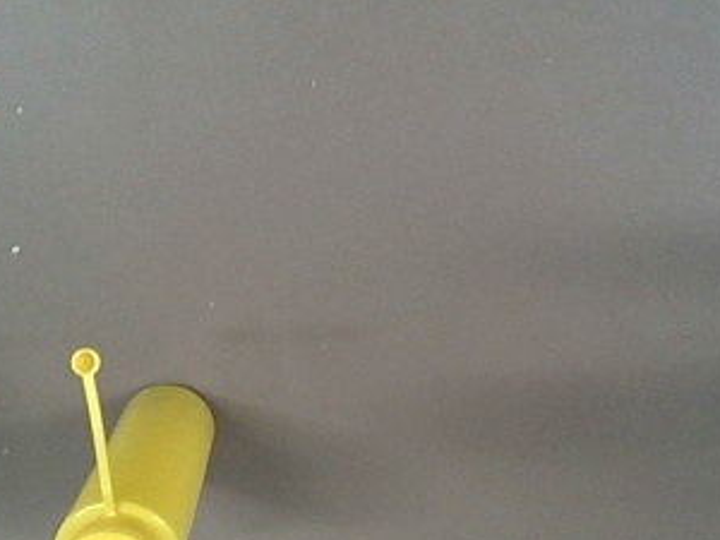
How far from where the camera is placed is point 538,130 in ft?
1.481

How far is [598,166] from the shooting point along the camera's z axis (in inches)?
17.92

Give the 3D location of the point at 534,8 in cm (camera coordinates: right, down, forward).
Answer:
(8.3, -12.4, 44.0)

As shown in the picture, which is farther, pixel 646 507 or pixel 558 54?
pixel 646 507

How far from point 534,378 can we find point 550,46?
16.5 centimetres

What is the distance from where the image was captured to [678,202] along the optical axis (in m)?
0.460

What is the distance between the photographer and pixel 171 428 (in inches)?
16.76

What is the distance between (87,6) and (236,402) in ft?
0.679

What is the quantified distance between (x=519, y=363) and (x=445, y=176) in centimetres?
10.3

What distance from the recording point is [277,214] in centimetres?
45.8

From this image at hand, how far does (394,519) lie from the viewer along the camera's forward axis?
0.491 m

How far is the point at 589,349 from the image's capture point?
47.3cm

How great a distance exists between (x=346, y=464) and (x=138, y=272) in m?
0.146

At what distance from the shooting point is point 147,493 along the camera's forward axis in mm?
361

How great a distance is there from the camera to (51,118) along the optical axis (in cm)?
44.6

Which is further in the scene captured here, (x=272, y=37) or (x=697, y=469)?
(x=697, y=469)

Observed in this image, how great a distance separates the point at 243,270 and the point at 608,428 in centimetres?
20.5

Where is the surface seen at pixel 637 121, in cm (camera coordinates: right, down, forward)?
(13.5, -7.2, 45.1)

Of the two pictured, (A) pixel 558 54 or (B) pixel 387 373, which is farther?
(B) pixel 387 373

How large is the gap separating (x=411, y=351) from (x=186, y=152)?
0.490ft

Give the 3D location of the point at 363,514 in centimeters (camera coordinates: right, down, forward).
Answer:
(0.2, 12.9, 49.0)
